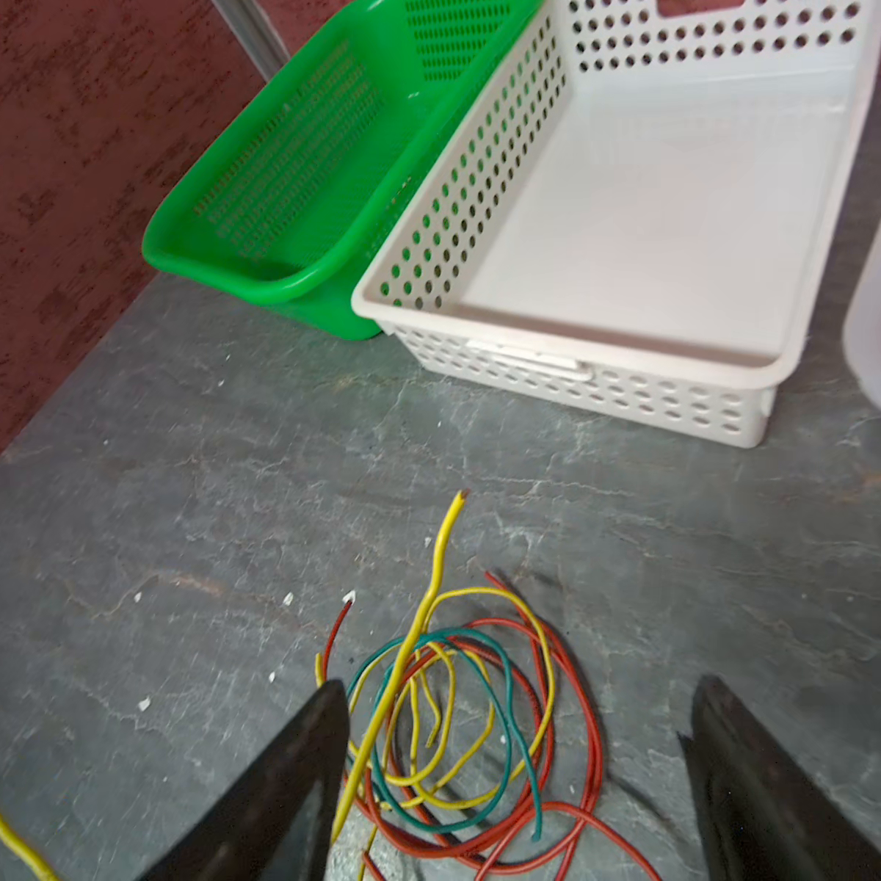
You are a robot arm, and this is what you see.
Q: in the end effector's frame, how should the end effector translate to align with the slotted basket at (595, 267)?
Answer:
Right by 5.9 cm; up by 2.6 cm.
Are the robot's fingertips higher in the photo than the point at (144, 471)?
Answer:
No.
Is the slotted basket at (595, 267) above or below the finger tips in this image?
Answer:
Above.
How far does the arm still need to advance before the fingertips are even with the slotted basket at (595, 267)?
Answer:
About 31.4 cm.
